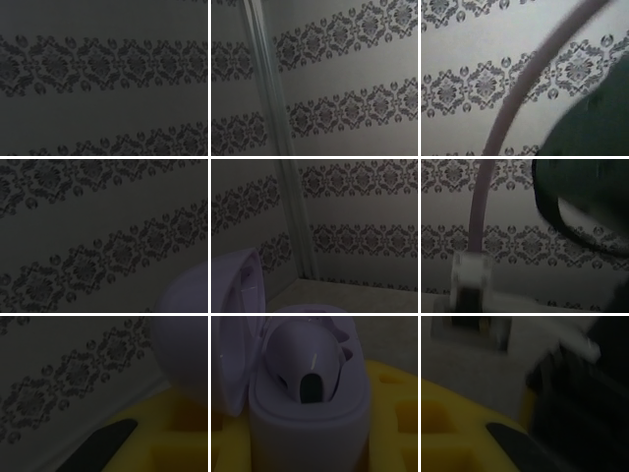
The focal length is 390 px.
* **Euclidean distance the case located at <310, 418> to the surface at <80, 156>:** 58.7 cm.
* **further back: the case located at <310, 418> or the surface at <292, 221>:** The surface at <292, 221>.
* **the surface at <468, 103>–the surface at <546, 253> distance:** 27.7 cm.
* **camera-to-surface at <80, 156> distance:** 53.3 cm.
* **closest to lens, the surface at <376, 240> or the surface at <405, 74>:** The surface at <405, 74>.
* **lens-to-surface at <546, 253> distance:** 63.2 cm.
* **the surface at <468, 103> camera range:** 61.9 cm.
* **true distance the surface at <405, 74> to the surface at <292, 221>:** 39.4 cm.
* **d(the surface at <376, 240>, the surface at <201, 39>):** 50.7 cm.
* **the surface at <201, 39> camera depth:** 69.0 cm.
